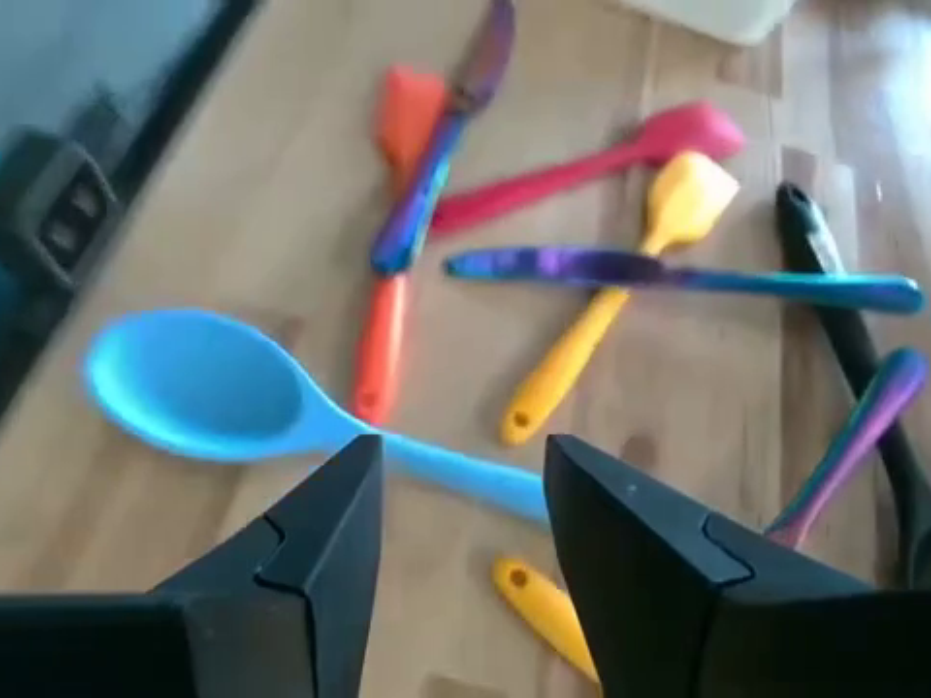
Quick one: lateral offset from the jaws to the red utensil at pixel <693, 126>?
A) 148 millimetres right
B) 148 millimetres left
A)
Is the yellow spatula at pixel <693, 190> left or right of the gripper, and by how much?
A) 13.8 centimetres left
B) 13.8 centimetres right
B)
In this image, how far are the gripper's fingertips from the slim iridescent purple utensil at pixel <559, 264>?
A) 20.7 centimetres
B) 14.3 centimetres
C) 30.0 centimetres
A)
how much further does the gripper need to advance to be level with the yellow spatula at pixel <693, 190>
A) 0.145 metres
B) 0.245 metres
B)
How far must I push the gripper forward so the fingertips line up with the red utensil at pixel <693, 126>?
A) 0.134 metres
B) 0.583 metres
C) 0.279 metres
C)
